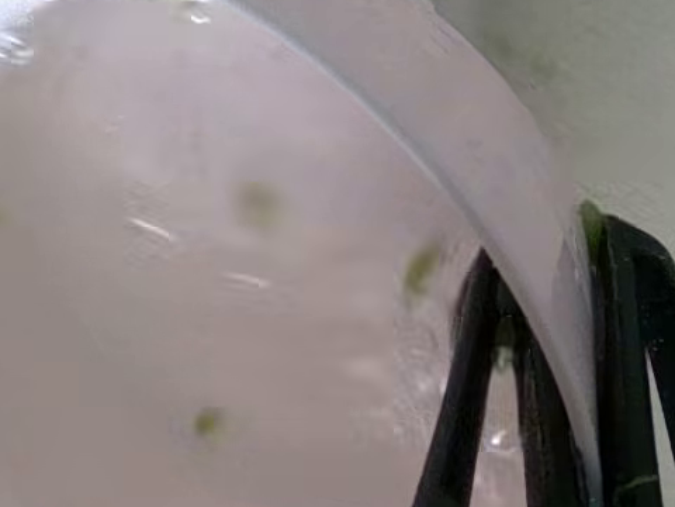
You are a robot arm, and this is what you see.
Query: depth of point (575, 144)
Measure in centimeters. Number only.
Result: 40.2
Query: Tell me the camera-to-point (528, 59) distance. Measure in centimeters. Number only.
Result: 40.5
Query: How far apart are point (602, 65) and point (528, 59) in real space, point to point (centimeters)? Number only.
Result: 3.4
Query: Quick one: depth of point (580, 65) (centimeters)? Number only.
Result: 39.6
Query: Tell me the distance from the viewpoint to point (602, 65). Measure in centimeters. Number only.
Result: 39.2
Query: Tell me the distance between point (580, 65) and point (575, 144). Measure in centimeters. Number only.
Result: 3.5
